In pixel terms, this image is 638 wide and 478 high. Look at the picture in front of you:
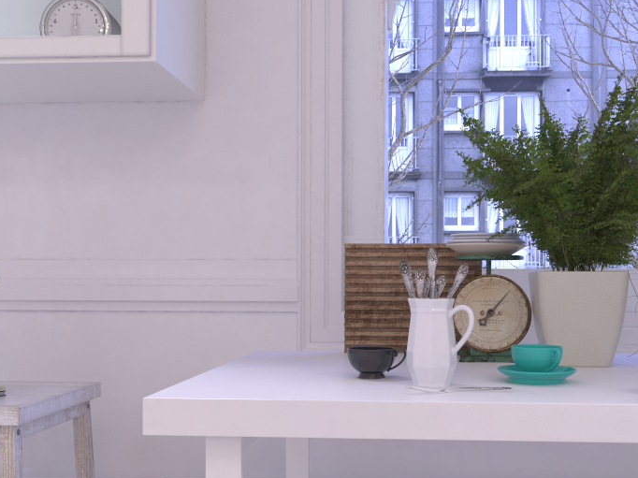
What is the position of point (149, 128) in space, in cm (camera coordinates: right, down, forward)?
(-44, -28, 219)

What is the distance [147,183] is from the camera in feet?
7.15

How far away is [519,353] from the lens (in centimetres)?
124

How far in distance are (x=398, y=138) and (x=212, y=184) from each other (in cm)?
181

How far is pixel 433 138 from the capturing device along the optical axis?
543cm

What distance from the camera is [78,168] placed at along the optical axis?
2208mm

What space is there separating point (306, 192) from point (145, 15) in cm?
58

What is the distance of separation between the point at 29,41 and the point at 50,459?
106 cm

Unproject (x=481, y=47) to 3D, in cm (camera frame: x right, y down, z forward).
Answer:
(106, -125, 541)

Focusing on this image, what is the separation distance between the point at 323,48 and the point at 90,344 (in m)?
0.97

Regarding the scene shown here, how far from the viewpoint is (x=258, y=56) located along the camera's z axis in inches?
85.0

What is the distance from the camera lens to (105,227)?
2189 mm

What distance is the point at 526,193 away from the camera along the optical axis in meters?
1.47

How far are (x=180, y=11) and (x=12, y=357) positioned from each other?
3.25ft

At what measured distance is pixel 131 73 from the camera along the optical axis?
190 centimetres

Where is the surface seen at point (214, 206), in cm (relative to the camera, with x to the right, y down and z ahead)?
(-27, -8, 215)

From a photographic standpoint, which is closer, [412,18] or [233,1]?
[233,1]

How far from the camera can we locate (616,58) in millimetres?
5297

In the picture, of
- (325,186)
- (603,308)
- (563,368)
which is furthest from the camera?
(325,186)

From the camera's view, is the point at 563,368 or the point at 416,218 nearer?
the point at 563,368

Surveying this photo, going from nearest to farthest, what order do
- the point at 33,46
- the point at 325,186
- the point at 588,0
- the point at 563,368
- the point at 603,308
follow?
the point at 563,368 → the point at 603,308 → the point at 33,46 → the point at 325,186 → the point at 588,0

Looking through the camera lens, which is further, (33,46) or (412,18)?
(412,18)

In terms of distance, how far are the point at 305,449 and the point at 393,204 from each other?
3771 millimetres
